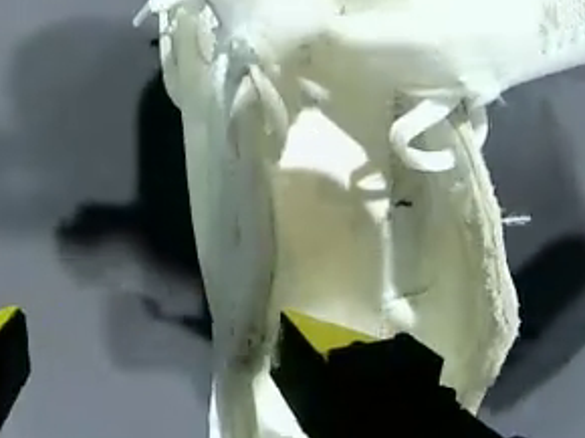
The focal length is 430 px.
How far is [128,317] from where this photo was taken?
18.1 cm

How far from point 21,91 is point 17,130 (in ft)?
0.061

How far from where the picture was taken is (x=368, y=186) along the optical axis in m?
0.164

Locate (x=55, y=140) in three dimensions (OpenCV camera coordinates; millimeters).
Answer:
(-105, -34, 167)

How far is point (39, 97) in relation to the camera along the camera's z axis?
164 millimetres

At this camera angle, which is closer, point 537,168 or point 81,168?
point 81,168

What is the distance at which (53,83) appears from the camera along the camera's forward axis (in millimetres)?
164

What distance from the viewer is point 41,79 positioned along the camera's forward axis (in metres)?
0.163

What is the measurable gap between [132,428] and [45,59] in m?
0.188

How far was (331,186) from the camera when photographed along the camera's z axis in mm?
162

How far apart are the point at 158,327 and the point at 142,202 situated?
5.8 centimetres

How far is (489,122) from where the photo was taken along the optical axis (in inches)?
7.67

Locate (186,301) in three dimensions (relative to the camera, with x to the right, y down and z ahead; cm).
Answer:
(-4.5, 3.7, 18.3)

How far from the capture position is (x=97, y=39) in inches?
6.49

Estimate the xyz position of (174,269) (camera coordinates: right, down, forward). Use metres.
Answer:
(-0.051, 0.023, 0.181)

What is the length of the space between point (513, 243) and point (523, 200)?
0.022 metres

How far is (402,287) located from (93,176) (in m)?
0.140

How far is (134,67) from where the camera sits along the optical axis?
169mm

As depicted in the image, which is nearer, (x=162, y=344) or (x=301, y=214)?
(x=301, y=214)

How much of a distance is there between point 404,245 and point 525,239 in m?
0.088
